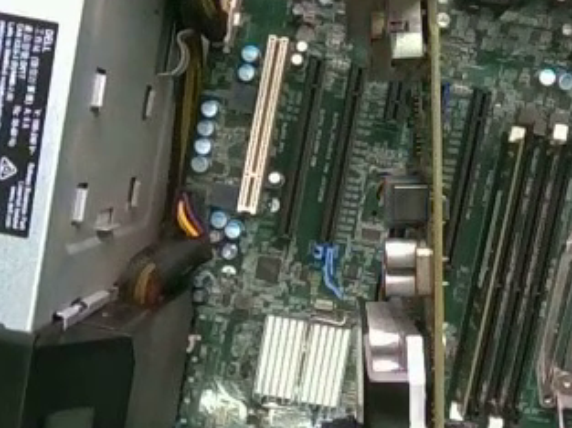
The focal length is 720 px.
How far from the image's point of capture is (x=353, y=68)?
1.139 feet

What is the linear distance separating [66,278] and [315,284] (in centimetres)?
14.5

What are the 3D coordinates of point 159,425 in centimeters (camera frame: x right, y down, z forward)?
(-5.5, 9.4, 32.4)

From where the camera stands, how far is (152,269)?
29.9cm

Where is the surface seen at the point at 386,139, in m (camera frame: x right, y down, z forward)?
(0.050, -0.037, 0.356)

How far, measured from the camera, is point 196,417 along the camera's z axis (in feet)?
1.225

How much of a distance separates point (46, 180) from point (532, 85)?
236 millimetres

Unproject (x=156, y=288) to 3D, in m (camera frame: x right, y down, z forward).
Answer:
(-0.052, 0.030, 0.300)

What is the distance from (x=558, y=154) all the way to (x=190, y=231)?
0.181m

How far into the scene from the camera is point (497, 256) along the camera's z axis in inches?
13.78

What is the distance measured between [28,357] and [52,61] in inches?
3.53

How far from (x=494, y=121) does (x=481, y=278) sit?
0.258 ft

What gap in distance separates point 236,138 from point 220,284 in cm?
7.4

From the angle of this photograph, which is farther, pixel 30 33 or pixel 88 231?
pixel 88 231

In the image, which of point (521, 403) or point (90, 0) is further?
point (521, 403)

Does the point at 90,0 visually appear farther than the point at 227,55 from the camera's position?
No

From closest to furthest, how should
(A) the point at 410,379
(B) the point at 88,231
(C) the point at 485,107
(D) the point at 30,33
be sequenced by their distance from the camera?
1. (A) the point at 410,379
2. (D) the point at 30,33
3. (B) the point at 88,231
4. (C) the point at 485,107

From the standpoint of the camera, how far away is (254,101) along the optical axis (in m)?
0.354

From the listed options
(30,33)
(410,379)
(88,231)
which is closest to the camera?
(410,379)

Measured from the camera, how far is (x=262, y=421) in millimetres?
370

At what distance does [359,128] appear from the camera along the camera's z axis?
35.6 centimetres

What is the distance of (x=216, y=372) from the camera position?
0.371m

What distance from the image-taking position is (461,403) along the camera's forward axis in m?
0.351
